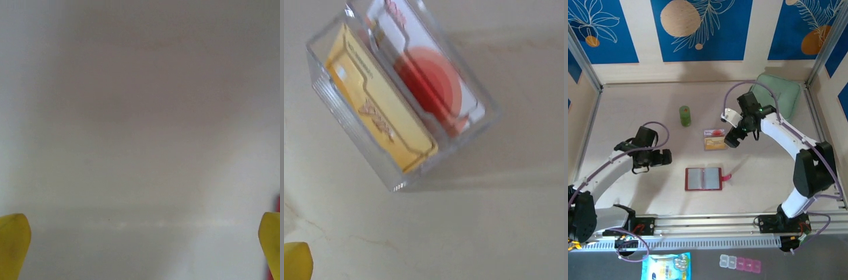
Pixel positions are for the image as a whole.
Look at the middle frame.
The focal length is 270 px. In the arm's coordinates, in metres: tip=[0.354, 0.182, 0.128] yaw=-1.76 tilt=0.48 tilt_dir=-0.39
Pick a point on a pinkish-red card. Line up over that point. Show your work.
Pinkish-red card: pixel (435, 84)
Spot straight below the gripper: (427, 206)
Error right in the picture ≈ 0.001 m
Error up in the picture ≈ 0.078 m
Picture right, in the arm's axes = (cos(yaw), sin(yaw)) = (cos(-1.76), sin(-1.76)) = (-0.188, -0.982)
Picture up, in the arm's axes = (-sin(yaw), cos(yaw)) = (0.982, -0.188)
Move = error right × picture right + error up × picture up = 0.001 × (-0.188, -0.982) + 0.078 × (0.982, -0.188) = (0.076, -0.016) m
Goal = tip + move = (0.354, 0.182) + (0.076, -0.016) = (0.430, 0.166) m
Distance to move = √(0.076² + (-0.016)²) = 0.078 m
Lined up already (within 0.02 m)? 0.078 ≥ 0.02, so no
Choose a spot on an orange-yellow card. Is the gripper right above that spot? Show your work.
Orange-yellow card: pixel (380, 115)
Spot straight below the gripper: (427, 206)
Error right in the picture ≈ -0.030 m
Error up in the picture ≈ 0.062 m
Picture right, in the arm's axes = (cos(yaw), sin(yaw)) = (cos(-1.76), sin(-1.76)) = (-0.188, -0.982)
Picture up, in the arm's axes = (-sin(yaw), cos(yaw)) = (0.982, -0.188)
Move = error right × picture right + error up × picture up = -0.030 × (-0.188, -0.982) + 0.062 × (0.982, -0.188) = (0.067, 0.018) m
Goal = tip + move = (0.354, 0.182) + (0.067, 0.018) = (0.421, 0.200) m
Distance to move = √(0.067² + 0.018²) = 0.069 m
Lined up (within 0.02 m)? 0.069 ≥ 0.02, so no
